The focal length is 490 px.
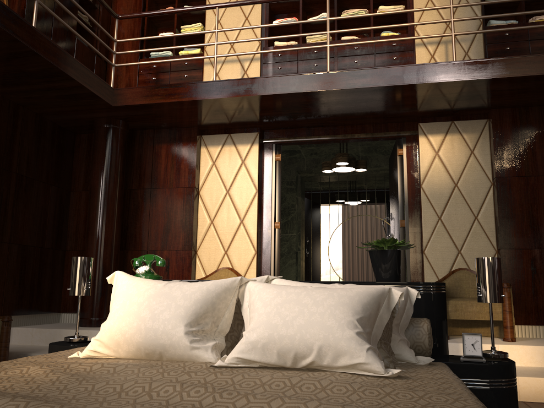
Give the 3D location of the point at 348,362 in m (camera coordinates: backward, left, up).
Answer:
(-1.38, -0.21, -0.45)

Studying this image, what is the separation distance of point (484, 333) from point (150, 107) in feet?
11.1

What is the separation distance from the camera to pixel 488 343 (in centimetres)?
337

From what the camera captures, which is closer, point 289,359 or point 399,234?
point 289,359

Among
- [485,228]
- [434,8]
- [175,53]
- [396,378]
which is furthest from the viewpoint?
[175,53]

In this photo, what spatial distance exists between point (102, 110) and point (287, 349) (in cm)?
362

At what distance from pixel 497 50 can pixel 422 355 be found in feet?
11.8

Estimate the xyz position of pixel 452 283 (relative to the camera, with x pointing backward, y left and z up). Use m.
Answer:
(-4.00, -1.48, -0.65)

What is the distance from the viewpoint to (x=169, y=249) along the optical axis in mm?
4653

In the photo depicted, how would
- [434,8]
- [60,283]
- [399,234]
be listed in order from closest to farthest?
[434,8]
[399,234]
[60,283]

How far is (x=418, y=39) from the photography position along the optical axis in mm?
4605

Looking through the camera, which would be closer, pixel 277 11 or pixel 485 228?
pixel 485 228

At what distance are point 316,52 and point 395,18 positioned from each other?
0.88 metres

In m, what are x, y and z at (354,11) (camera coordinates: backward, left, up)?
(-4.95, -0.84, 1.94)

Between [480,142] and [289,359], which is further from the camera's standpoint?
[480,142]

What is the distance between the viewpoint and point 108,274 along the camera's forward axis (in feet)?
14.5

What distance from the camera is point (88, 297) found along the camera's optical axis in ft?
14.2

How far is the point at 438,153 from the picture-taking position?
4389 millimetres

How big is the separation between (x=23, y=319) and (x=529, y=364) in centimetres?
406

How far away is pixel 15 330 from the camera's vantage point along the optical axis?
162 inches

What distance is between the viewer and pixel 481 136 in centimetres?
433

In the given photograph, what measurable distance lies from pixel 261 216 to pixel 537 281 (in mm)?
2440

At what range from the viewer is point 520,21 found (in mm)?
4645
